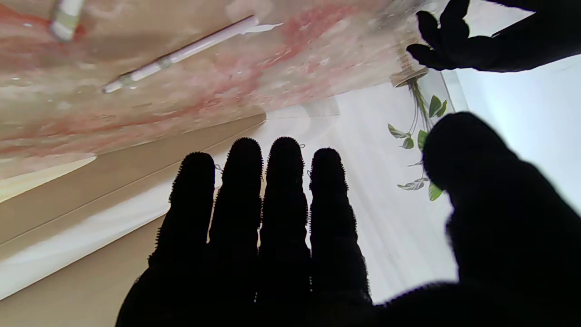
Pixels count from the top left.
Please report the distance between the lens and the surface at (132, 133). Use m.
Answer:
0.413
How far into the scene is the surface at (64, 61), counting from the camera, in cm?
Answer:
18.3
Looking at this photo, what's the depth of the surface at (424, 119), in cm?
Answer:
86.9
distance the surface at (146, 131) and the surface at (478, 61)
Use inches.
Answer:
18.5
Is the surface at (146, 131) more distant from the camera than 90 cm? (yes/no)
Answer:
No
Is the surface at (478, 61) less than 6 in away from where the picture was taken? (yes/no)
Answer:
No
